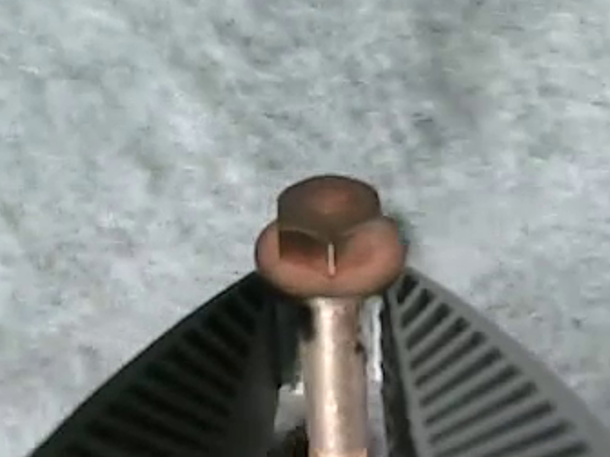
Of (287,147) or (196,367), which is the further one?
(287,147)

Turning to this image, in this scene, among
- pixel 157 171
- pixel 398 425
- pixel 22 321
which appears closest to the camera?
pixel 398 425

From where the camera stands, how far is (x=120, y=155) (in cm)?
18.6

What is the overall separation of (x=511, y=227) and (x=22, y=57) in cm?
11.4

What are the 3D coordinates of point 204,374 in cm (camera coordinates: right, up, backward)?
(-1.3, -1.9, -10.8)

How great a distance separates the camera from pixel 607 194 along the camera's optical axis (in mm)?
178

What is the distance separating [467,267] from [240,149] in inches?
2.35

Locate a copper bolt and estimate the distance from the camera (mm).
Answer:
(333, 249), 116 mm

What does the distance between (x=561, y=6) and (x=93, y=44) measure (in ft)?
0.32

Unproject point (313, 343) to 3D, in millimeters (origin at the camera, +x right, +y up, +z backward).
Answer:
(1, -17, -125)

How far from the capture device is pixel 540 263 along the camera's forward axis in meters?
0.19

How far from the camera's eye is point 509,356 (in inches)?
4.07

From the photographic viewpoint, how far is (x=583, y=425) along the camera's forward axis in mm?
90

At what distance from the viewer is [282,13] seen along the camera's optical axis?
165 mm

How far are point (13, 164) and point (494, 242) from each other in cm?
11.1

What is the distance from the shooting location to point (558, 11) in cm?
15.8

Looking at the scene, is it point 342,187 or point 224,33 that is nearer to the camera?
point 342,187

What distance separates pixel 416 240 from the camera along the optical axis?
7.47 inches
